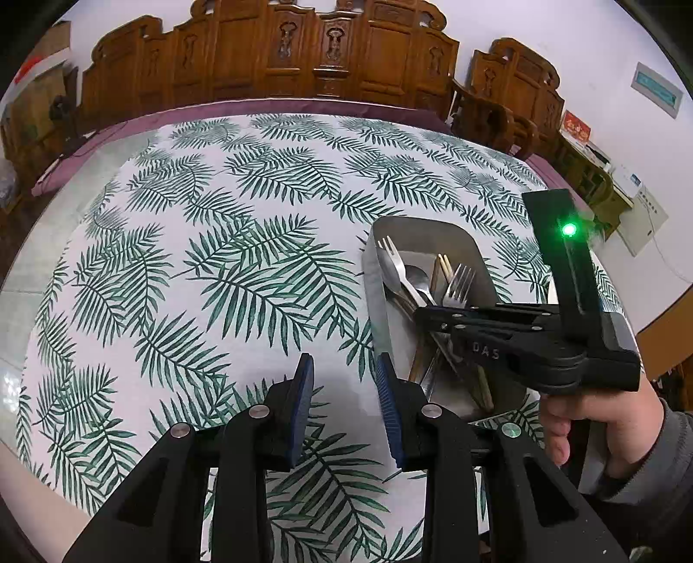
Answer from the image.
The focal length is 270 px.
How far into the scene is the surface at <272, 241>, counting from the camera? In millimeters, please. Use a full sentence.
The z-distance from the camera to the surface at <272, 241> is 299 mm.
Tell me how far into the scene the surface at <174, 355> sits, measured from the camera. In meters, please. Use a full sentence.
Looking through the camera, the surface at <174, 355> is about 0.209 m away.
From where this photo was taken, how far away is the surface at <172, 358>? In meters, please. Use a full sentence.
Measured from the camera, the surface at <172, 358> is 0.207 m away.
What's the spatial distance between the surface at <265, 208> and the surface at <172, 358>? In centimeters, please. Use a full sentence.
The vector from the surface at <265, 208> to the surface at <172, 358> has a length of 22.2 cm.
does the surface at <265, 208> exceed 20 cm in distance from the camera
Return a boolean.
True
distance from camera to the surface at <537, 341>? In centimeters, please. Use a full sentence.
The depth of the surface at <537, 341> is 11.7 cm.
